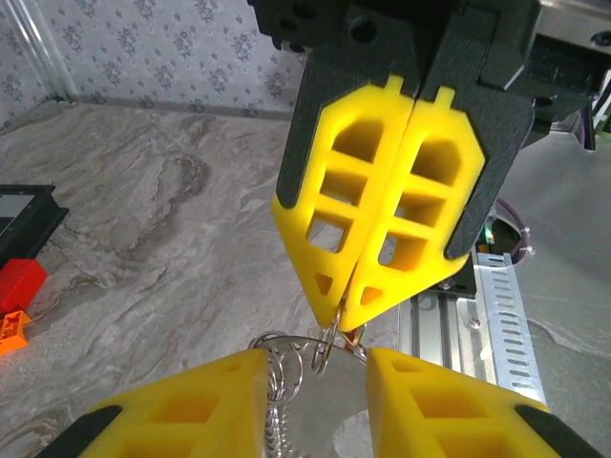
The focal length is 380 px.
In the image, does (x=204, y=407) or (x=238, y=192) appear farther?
(x=238, y=192)

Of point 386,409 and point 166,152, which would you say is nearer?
point 386,409

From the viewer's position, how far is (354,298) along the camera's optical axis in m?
0.10

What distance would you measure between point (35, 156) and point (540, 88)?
28.31 inches

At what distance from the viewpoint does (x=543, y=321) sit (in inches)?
15.14

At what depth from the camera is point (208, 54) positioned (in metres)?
0.70

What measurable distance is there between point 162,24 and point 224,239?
1.550ft

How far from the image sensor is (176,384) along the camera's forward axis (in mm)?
72

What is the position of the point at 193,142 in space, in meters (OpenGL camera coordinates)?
(-0.196, 0.146, -0.629)

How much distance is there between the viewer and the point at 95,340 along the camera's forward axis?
372mm

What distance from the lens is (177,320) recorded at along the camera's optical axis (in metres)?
0.39

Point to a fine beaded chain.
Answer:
[275,420]

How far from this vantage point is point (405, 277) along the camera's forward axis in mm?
95

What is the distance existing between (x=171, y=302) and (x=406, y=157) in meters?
0.37

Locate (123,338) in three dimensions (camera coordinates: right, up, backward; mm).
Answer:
(-188, -109, -374)

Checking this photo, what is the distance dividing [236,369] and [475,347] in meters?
0.35

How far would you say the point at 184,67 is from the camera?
0.73 meters

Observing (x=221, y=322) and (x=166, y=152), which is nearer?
(x=221, y=322)
